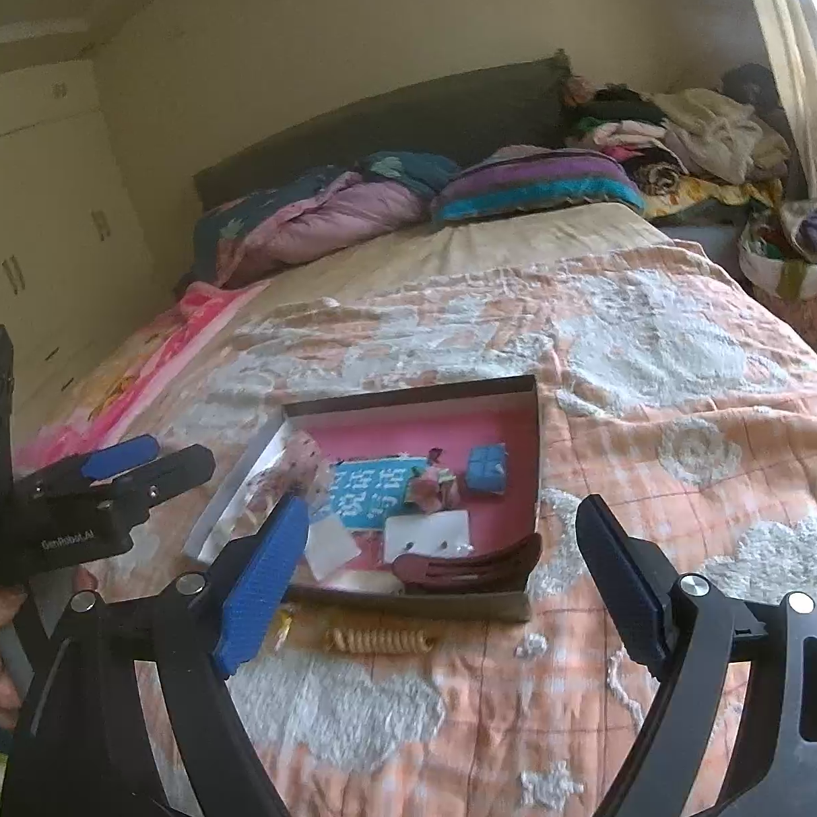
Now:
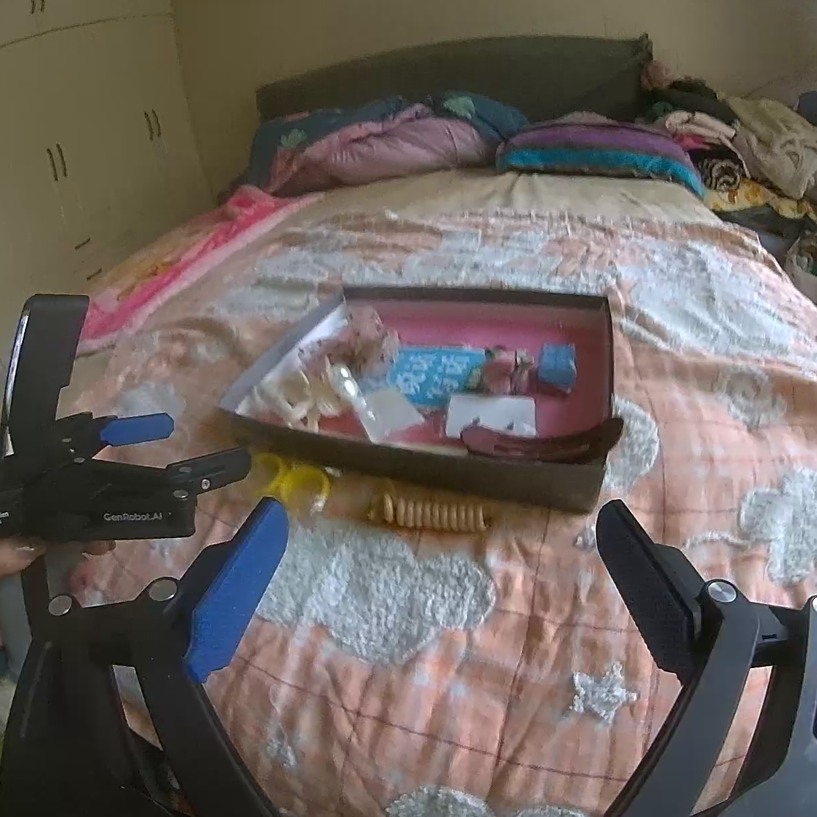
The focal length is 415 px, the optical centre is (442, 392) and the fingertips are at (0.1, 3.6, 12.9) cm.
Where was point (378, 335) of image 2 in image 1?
[314, 462]
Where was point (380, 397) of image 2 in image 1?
[322, 530]
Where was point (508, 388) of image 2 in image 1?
[438, 506]
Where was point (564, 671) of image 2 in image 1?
[512, 772]
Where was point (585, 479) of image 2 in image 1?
[510, 602]
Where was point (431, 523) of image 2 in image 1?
[380, 649]
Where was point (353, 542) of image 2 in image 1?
[318, 669]
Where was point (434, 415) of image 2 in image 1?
[373, 541]
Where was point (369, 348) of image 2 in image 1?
[308, 476]
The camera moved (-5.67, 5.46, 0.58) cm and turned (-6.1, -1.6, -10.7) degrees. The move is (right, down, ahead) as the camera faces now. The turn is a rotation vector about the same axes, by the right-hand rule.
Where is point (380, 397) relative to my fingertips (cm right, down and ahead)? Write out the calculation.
Same point in image 1: (322, 530)
Lens distortion: too large to triangulate
Depth by eye: about 31.9 cm
Right of the camera = (x - centre x) * depth / focal length = (380 - 442) * 31.9 / 415 = -4.8 cm
Down from the camera = (y - centre y) * depth / focal length = (397 - 392) * 31.9 / 415 = 0.4 cm
From the fingertips = (right, down, depth) - fingertips = (-4.8, 0.4, 31.9) - (0.1, 3.6, 12.9) = (-4.9, -3.2, 19.0) cm
Between the fingers? no
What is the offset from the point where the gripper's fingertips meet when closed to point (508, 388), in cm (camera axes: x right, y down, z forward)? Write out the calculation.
Same point in image 1: (438, 506)
Lens distortion: small
With the camera's turn undone = (438, 506) rotated by (6.1, 1.6, 10.7) degrees = (433, 458)
Parallax in x = 433 - 508 = -75 px
Pixels from centre = 433 - 442 = -9 px
Depth = (focal length * move right - pixels from centre * move ahead) / parallax = (415 * (-5.67) - (-9) * 0.58) / (-75) = (-2353.05 - (-5.22)) / (-75) = -2347.83 / (-75) = 31.3 cm
Right of the camera = (x - centre x) * depth / focal length = (508 - 442) * 31.3 / 415 = 5.0 cm
Down from the camera = (y - centre y) * depth / focal length = (388 - 392) * 31.3 / 415 = -0.3 cm
From the fingertips = (right, down, depth) - fingertips = (5.0, -0.3, 31.3) - (0.1, 3.6, 12.9) = (4.9, -3.9, 18.4) cm
Between the fingers? no
